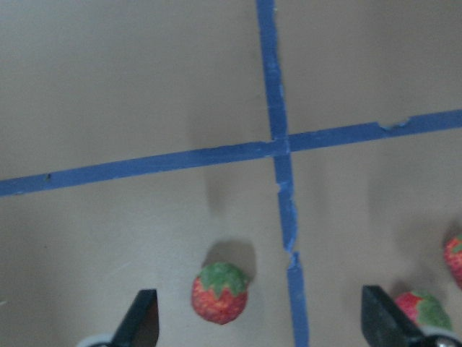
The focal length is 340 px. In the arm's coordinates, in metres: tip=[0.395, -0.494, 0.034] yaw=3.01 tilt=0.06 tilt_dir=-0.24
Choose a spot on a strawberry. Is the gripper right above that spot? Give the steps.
Strawberry: at (219, 298)
Spot straight below the gripper: (257, 265)
Error right in the image ≈ -0.020 m
Error up in the image ≈ -0.008 m
Image right, in the arm's axes = (cos(yaw), sin(yaw)) = (cos(3.01), sin(3.01)) = (-0.991, 0.131)
Image up, in the arm's axes = (-sin(yaw), cos(yaw)) = (-0.131, -0.991)
Move = error right * image right + error up * image up = -0.020 * (-0.991, 0.131) + (-0.008) * (-0.131, -0.991) = (0.021, 0.005) m
Target = tip + move = (0.395, -0.494) + (0.021, 0.005) = (0.416, -0.489) m
Length of the move = sqrt(0.021^2 + 0.005^2) = 0.022 m
Lined up (within 0.02 m)? 0.022 >= 0.02, so no
